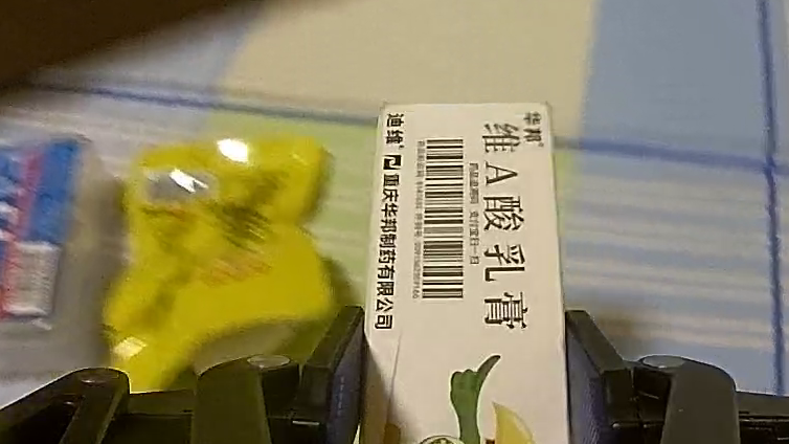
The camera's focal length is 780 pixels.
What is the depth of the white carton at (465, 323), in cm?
13.5
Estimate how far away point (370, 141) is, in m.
0.298
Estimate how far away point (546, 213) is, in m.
0.143
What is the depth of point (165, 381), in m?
0.216
